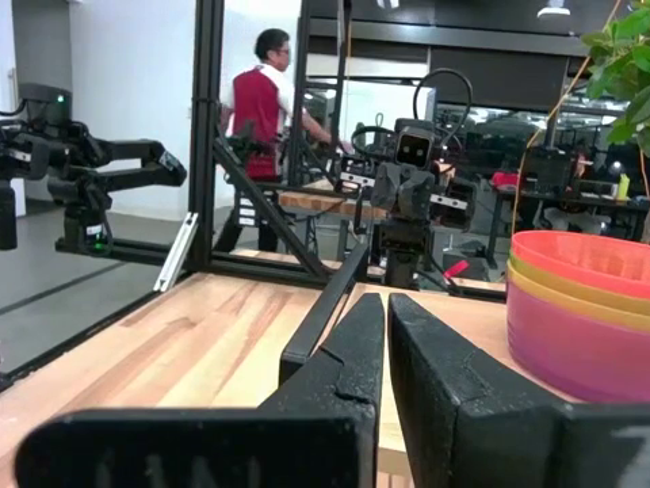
Q: How far does the point at (x=363, y=362) lie from the point of view of this shot?
A: 42 mm B: 120 mm C: 71 mm
A: C: 71 mm
Q: Which object lies further away from the lens, the point at (x=48, y=274) or the point at (x=375, y=283)?
A: the point at (x=375, y=283) B: the point at (x=48, y=274)
A: B: the point at (x=48, y=274)
Q: Determine whether the point at (x=215, y=267) is positioned farther from the camera than the point at (x=597, y=285).
A: No B: Yes
A: B: Yes
Q: What is the distance between the camera and the point at (x=536, y=160)?
A: 3534 mm B: 6919 mm
A: A: 3534 mm
Q: Give me the range from the camera to the point at (x=187, y=343).
A: 380 mm B: 549 mm
A: B: 549 mm
Q: Distance of the point at (x=48, y=274) relative to the point at (x=215, y=267)?
A: 2627 mm B: 4224 mm
A: A: 2627 mm
